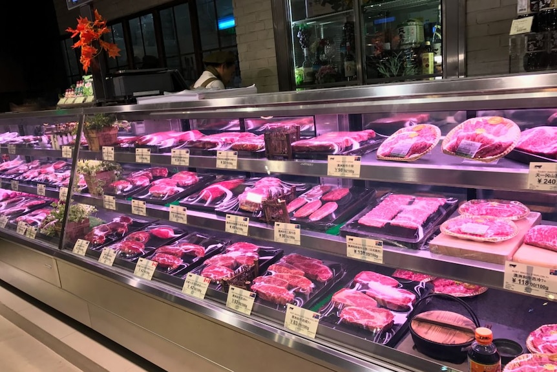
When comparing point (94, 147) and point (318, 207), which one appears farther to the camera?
point (94, 147)

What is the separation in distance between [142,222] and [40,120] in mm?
1466

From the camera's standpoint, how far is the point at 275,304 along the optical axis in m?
2.15

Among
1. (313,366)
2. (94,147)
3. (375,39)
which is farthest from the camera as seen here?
(375,39)

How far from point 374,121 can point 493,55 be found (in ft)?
6.71

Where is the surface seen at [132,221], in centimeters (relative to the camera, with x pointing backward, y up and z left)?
(-346, -29, 118)

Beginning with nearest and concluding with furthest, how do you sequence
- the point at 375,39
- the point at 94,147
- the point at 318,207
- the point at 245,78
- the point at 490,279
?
the point at 490,279, the point at 318,207, the point at 94,147, the point at 375,39, the point at 245,78

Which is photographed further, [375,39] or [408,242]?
[375,39]

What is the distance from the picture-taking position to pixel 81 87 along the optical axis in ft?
13.3

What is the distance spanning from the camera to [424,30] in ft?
13.4

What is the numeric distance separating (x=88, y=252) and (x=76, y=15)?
6667 millimetres

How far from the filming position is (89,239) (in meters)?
3.29

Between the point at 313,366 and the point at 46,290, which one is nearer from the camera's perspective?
the point at 313,366

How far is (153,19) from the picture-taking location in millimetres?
7094

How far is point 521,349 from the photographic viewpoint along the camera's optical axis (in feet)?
5.35

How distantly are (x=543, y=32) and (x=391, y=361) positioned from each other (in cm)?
185

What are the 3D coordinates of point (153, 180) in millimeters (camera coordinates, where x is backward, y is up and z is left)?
(-3250, 44, 950)

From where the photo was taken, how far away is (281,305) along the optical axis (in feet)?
6.98

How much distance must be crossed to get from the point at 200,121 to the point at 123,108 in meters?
0.53

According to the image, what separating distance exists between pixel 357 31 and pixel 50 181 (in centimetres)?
324

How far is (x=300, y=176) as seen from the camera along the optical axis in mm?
2723

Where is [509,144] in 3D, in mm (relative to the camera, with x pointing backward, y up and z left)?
(-1638, 158, -885)

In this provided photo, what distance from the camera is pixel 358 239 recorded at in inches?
73.8
